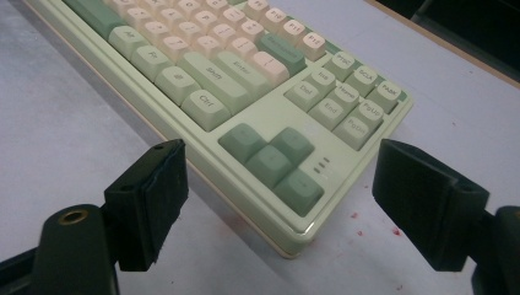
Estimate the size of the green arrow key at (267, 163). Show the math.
True size ≈ 1.6 cm
Opposite edges: (257, 153), (281, 177)
Size in pixels = √((281 - 257)² + (177 - 153)²) = 34 px
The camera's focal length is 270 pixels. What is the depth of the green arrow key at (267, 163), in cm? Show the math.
Distance from the camera = focal length · true size / size in pixels = 270 · 1.6 / 34 = 12.7 cm
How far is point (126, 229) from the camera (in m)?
0.067
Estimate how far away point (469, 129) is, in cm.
24.9
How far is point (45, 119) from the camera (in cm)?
14.5
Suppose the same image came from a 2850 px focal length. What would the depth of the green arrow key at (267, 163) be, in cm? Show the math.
Distance from the camera = focal length · true size / size in pixels = 2850 · 1.6 / 34 = 134.1 cm
